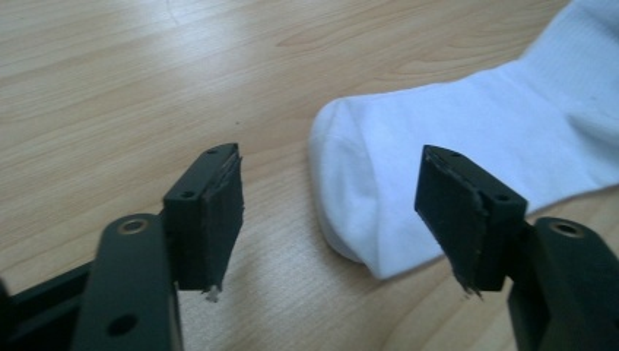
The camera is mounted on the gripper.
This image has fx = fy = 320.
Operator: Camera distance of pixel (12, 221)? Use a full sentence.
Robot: The depth of pixel (12, 221) is 5.1 inches.
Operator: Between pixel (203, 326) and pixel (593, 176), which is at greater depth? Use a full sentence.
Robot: Of pixel (203, 326) and pixel (593, 176), the camera is farther from pixel (593, 176).
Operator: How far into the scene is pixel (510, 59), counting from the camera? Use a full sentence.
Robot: The distance from the camera to pixel (510, 59) is 8.2 inches.
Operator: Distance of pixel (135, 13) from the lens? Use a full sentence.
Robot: The distance from the camera to pixel (135, 13) is 8.0 inches.
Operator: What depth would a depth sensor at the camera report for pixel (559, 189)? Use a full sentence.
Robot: Pixel (559, 189) is at a depth of 5.9 inches.
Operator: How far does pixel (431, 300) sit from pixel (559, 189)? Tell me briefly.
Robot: Straight-line distance, pixel (559, 189) to pixel (431, 300): 3.4 inches.
